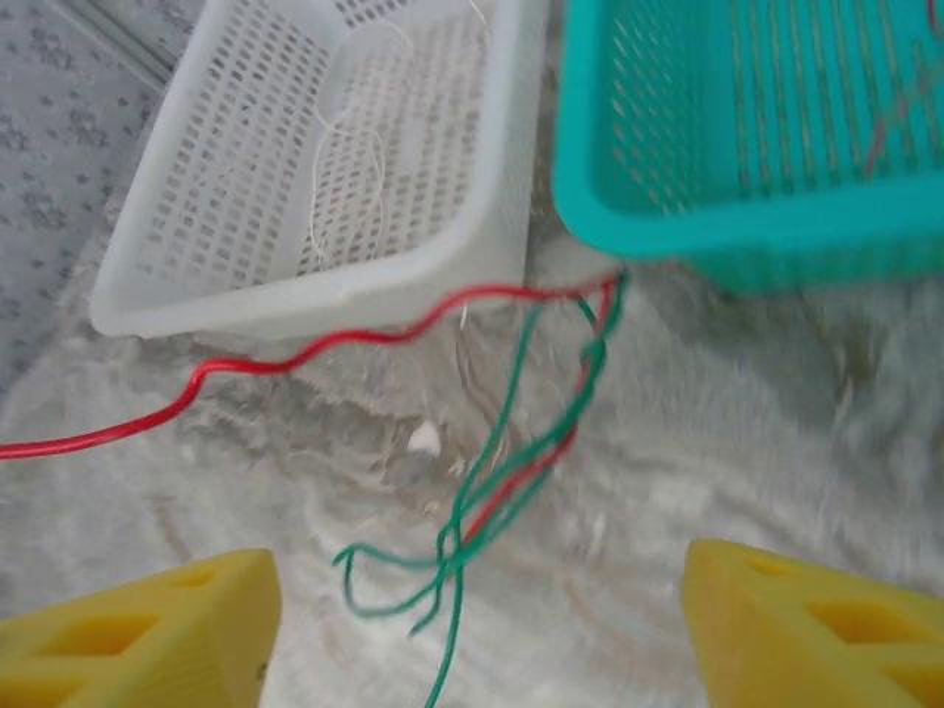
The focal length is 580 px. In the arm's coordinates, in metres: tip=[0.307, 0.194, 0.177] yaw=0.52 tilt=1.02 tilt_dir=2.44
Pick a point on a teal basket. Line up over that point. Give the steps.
Teal basket: pixel (719, 118)
Spot straight below the gripper: (689, 618)
Gap right in the image ≈ 0.060 m
Gap up in the image ≈ 0.224 m
Image right, in the arm's axes = (cos(yaw), sin(yaw)) = (cos(0.52), sin(0.52)) = (0.868, 0.497)
Image up, in the arm's axes = (-sin(yaw), cos(yaw)) = (-0.497, 0.868)
Move = gap right · image right + gap up · image up = 0.060 · (0.868, 0.497) + 0.224 · (-0.497, 0.868) = (-0.059, 0.224) m
Goal = tip + move = (0.307, 0.194) + (-0.059, 0.224) = (0.248, 0.418) m
Length of the move = √((-0.059)² + 0.224²) = 0.232 m
Lined up already (within 0.02 m)? 0.232 ≥ 0.02, so no
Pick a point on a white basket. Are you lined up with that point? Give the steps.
White basket: pixel (224, 247)
Spot straight below the gripper: (689, 618)
Gap right in the image ≈ -0.245 m
Gap up in the image ≈ 0.234 m
Image right, in the arm's axes = (cos(yaw), sin(yaw)) = (cos(0.52), sin(0.52)) = (0.868, 0.497)
Image up, in the arm's axes = (-sin(yaw), cos(yaw)) = (-0.497, 0.868)
Move = gap right · image right + gap up · image up = -0.245 · (0.868, 0.497) + 0.234 · (-0.497, 0.868) = (-0.329, 0.081) m
Goal = tip + move = (0.307, 0.194) + (-0.329, 0.081) = (-0.022, 0.275) m
Length of the move = √((-0.329)² + 0.081²) = 0.339 m
Lined up (within 0.02 m)? 0.339 ≥ 0.02, so no
